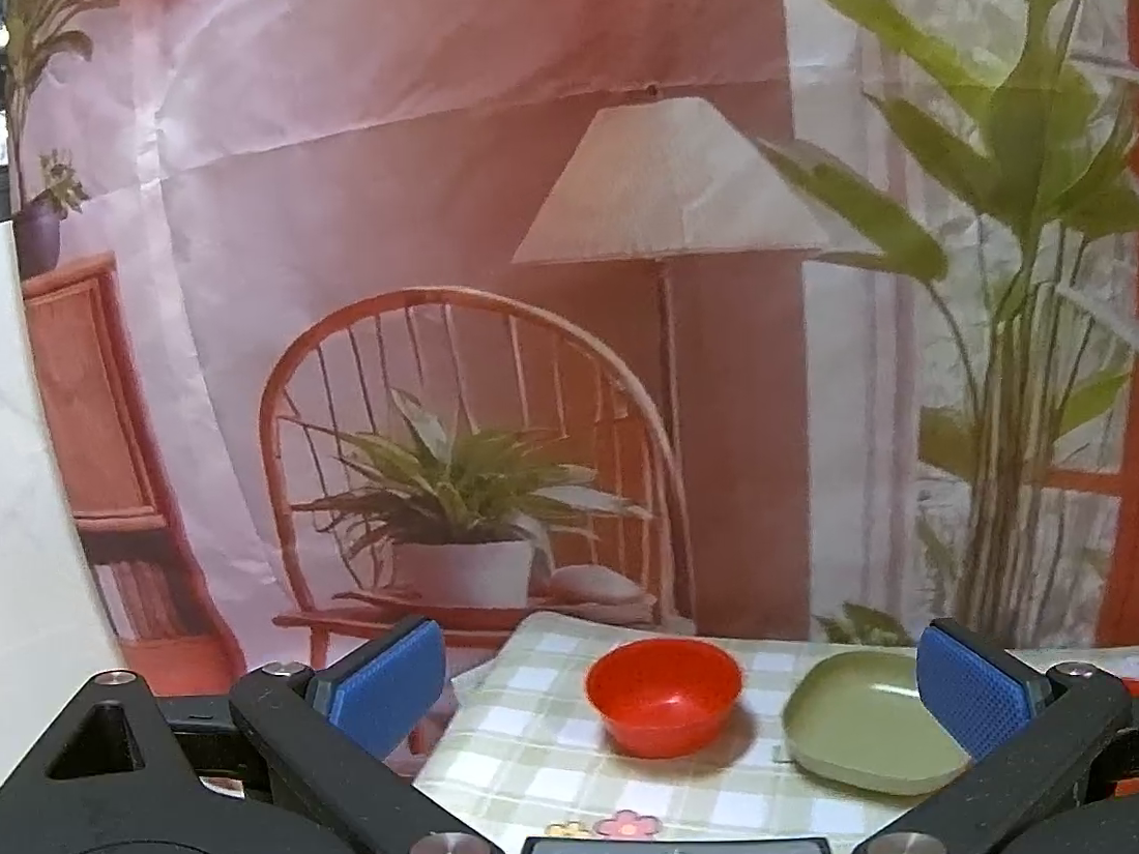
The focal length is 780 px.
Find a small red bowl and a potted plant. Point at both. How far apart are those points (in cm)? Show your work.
Small red bowl: at (666, 697), depth ≈ 57.8 cm
Potted plant: at (464, 509), depth ≈ 69.8 cm
Difference in the image plane ≈ 23.2 cm
Depth difference = 69.8 - 57.8 = 12.0 cm
Straight-line distance = √(difference in the image plane² + depth difference²) = √(23.2² + 12.0²) = 26.1 cm
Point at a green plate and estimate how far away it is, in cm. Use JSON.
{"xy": [855, 719], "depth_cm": 54.6}
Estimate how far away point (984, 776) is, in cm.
7.0
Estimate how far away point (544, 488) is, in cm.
68.1
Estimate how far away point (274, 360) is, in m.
0.64
